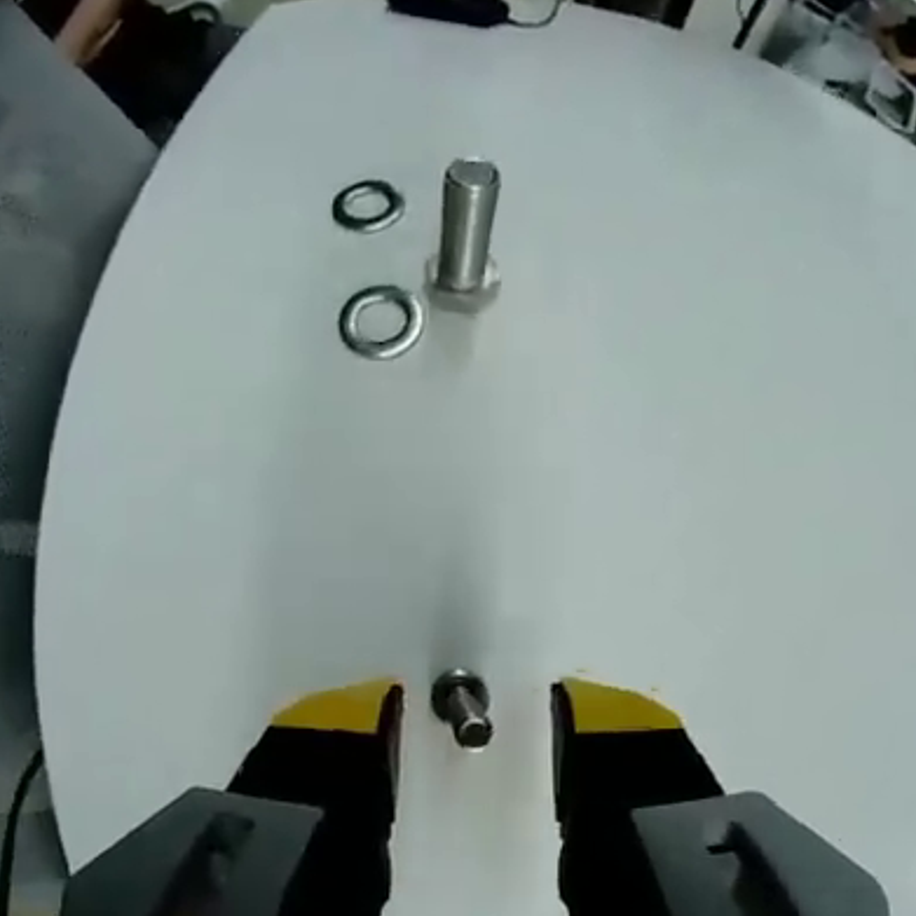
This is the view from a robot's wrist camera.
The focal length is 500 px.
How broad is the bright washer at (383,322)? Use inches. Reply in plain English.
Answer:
Side to side, the width of the bright washer at (383,322) is about 1.5 in.
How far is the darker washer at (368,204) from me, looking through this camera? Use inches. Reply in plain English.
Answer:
Relative to the camera, the darker washer at (368,204) sits at a depth of 8.9 in.
